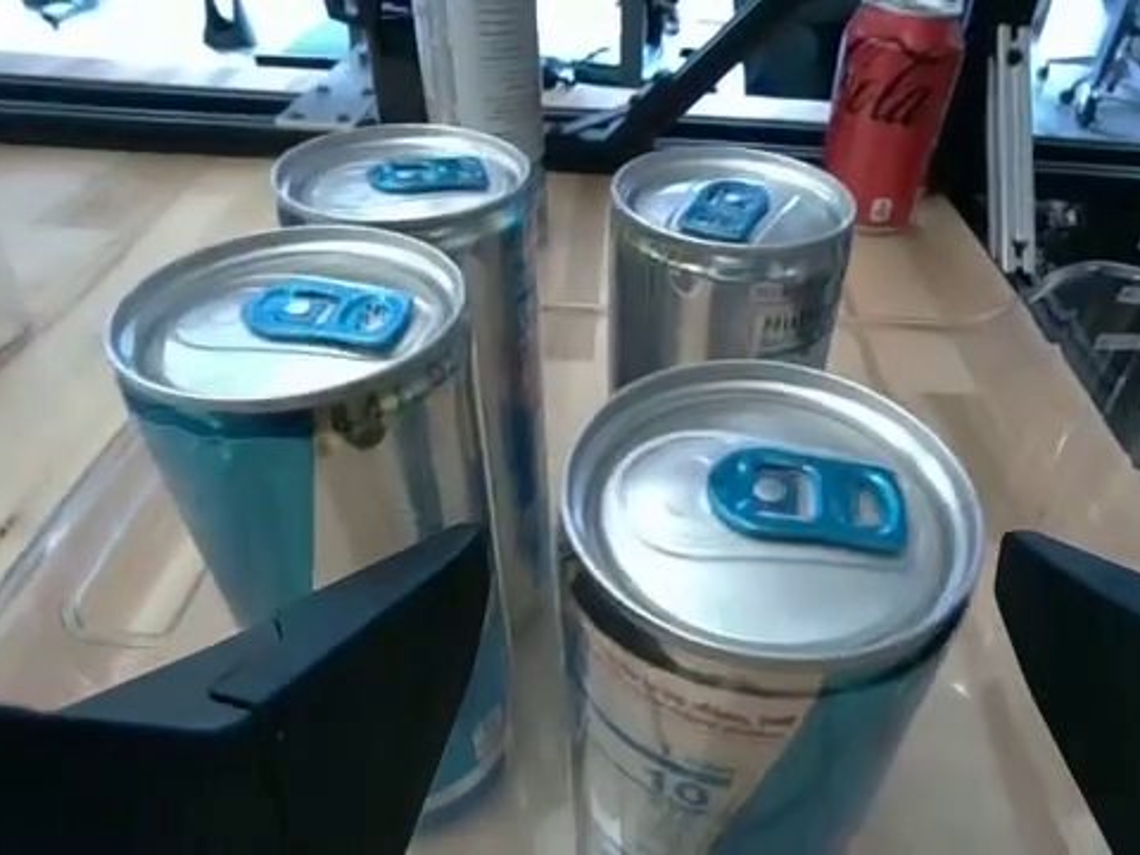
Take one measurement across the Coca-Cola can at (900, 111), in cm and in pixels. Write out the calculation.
Physical size ≈ 6.5 cm
Endpoints: (832, 98), (944, 121)
Apparent size = √((944 - 832)² + (121 - 98)²) = 114 px
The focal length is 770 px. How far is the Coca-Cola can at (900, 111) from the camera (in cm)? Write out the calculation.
Distance = focal length · physical size / apparent size = 770 · 6.5 / 114 = 43.9 cm
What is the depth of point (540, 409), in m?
0.202
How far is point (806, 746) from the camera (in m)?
0.089
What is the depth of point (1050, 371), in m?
0.371
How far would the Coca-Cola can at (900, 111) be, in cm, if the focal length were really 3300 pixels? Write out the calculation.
Distance = focal length · physical size / apparent size = 3300 · 6.5 / 114 = 188.2 cm
